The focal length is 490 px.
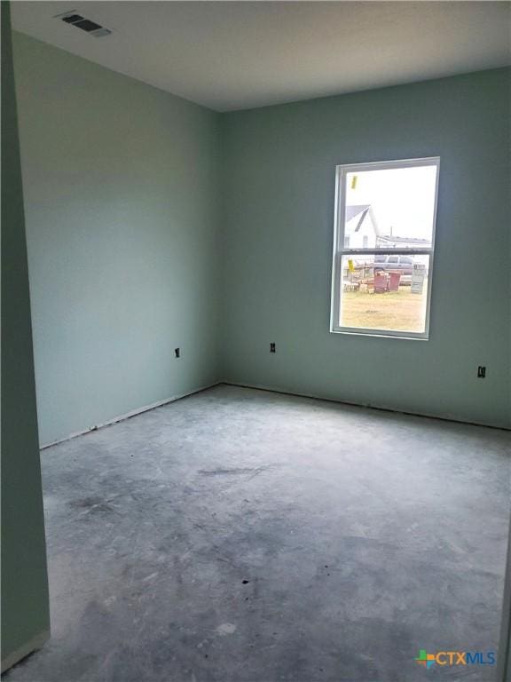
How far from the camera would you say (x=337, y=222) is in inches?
183

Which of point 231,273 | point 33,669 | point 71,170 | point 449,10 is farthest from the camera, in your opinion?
point 231,273

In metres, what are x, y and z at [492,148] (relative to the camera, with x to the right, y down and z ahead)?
(1.88, -1.52, 3.90)

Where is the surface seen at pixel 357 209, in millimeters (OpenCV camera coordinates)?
(955, -1228, 4578)

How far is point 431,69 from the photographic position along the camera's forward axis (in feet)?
12.4

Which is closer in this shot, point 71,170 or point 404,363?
point 71,170

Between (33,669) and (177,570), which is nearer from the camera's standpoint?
(33,669)

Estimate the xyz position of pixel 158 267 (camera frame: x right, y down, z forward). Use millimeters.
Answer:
(-889, -670, 4496)

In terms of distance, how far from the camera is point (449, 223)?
13.6 ft

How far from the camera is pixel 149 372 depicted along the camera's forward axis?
4.52 m

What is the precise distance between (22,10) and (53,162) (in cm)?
91

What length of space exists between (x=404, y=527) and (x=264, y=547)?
2.50ft

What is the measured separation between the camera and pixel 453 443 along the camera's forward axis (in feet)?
12.4

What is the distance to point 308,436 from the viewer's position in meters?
3.89

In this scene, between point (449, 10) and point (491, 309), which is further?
point (491, 309)

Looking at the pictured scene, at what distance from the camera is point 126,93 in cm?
398

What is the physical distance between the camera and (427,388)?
14.4ft

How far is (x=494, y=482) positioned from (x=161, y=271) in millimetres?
3180

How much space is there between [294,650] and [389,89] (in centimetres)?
420

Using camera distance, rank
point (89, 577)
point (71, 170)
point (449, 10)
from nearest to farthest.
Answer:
1. point (89, 577)
2. point (449, 10)
3. point (71, 170)

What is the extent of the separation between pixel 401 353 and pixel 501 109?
2.11 meters

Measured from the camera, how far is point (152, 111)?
13.9ft

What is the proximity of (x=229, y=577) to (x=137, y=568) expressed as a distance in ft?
1.36
